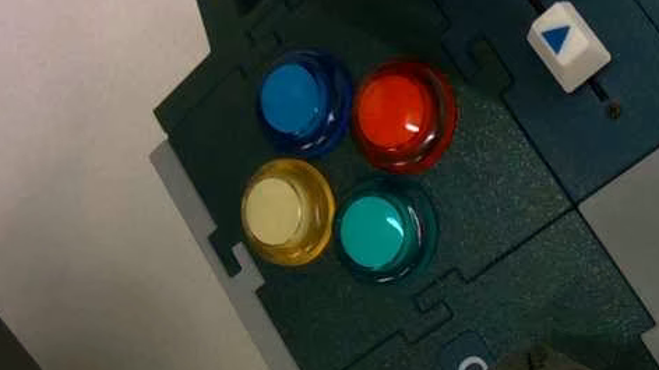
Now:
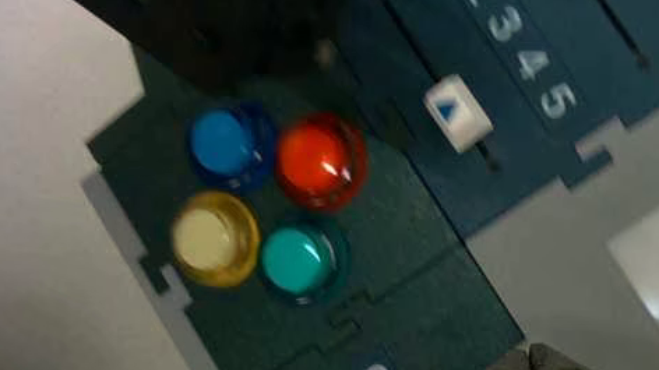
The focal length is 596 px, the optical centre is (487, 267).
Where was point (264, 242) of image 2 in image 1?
[340, 213]
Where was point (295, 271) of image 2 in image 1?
[375, 246]
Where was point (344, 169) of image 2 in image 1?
[430, 124]
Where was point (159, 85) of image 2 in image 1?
[226, 41]
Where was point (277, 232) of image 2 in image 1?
[354, 201]
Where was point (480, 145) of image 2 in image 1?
[594, 83]
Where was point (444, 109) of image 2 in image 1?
[553, 39]
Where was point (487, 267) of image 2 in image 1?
[607, 237]
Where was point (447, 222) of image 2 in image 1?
[555, 182]
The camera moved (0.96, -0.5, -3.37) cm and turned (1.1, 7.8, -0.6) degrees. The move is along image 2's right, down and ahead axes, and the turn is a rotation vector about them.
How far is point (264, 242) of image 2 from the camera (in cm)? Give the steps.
In image 1: (340, 213)
Lens distortion: small
Corrected for the turn = (340, 213) rotated by (-1.1, -7.8, 0.6) degrees = (251, 220)
Parallax in y = 220 - 242 = -22 px
Pixels from centre = 220 - 267 = -47 px
Depth = (focal length × move down - pixels from centre × move ahead) / parallax = (596 × (-0.5) - (-47) × (-3.37)) / (-22) = (-298 - 158.39) / (-22) = -456.39 / (-22) = 20.7 cm
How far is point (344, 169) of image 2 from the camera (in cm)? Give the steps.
In image 1: (430, 124)
Lens distortion: small
Corrected for the turn = (430, 124) rotated by (-1.1, -7.8, 0.6) degrees = (348, 132)
Parallax in y = 132 - 169 = -37 px
Pixels from centre = 132 - 267 = -135 px
Depth = (focal length × move down - pixels from centre × move ahead) / parallax = (596 × (-0.5) - (-135) × (-3.37)) / (-37) = (-298 - 454.95) / (-37) = -752.95 / (-37) = 20.4 cm
